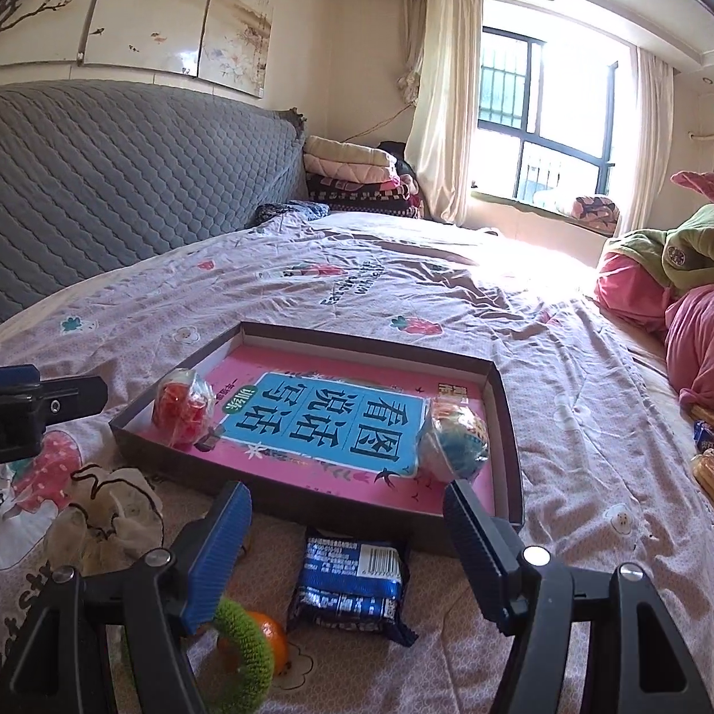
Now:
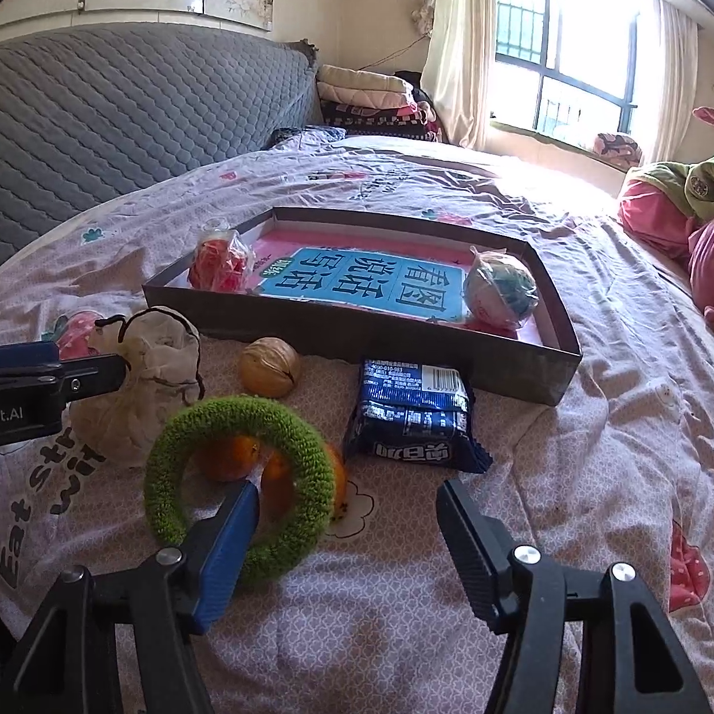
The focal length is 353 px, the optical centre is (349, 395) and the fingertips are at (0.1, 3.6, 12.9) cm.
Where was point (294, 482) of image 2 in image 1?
[238, 668]
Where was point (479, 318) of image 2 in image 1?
[429, 475]
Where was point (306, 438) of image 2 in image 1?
[247, 634]
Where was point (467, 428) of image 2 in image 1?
[395, 612]
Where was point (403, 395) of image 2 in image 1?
[338, 581]
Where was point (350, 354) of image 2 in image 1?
[300, 518]
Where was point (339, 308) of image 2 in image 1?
[289, 476]
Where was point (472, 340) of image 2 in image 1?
[412, 516]
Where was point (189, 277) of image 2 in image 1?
[153, 418]
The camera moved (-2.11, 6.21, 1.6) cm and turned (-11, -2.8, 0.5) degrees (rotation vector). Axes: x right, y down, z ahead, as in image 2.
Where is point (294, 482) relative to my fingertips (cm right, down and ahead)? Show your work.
In image 1: (238, 668)
Lens distortion: too large to triangulate
Depth ≈ 11.6 cm
Right of the camera ≈ -1.9 cm
Down from the camera ≈ 3.0 cm
Offset = (right, down, depth) - fingertips = (-1.9, 3.0, 11.6) - (0.1, 3.6, 12.9) = (-2.0, -0.6, -1.3) cm
If I closed now, would that point be between the fingertips? yes
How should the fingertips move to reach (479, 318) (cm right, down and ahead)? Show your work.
In image 1: (429, 475)
Lens distortion: too large to triangulate
Depth ≈ 22.7 cm
Right of the camera ≈ 9.0 cm
Down from the camera ≈ -5.3 cm
Offset = (right, down, depth) - fingertips = (9.0, -5.3, 22.7) - (0.1, 3.6, 12.9) = (8.9, -8.9, 9.8) cm
If I closed now, would that point be between the fingertips? no
